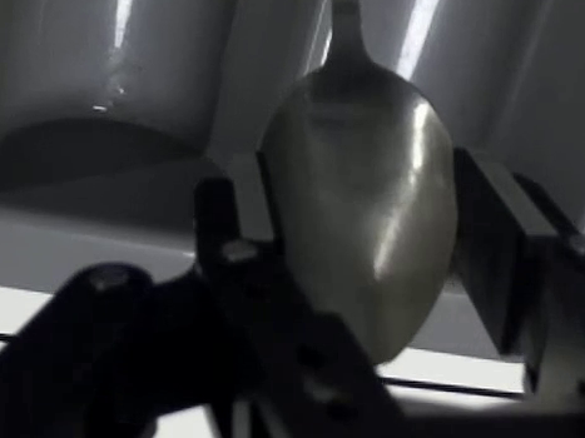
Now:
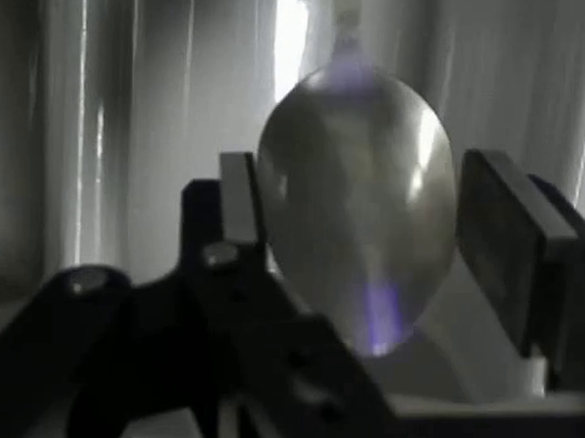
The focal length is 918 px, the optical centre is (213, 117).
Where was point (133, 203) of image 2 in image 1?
[2, 39]
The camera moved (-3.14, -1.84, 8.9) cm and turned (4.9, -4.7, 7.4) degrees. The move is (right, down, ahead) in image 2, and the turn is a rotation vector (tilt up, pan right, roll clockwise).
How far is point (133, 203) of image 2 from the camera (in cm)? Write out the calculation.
Match in image 1: (2, 39)
Lens distortion: small
Corrected for the turn = (2, 39) rotated by (-4.9, 4.7, -7.4) degrees = (77, 141)
Parallax in y = 141 - 203 = -62 px
Pixels from centre = 141 - 117 = 24 px
Depth = (focal length * move down - pixels from centre * move ahead) / parallax = (918 * (-1.84) - 24 * 8.9) / (-62) = (-1689.12 - 213.6) / (-62) = -1902.72 / (-62) = 30.7 cm
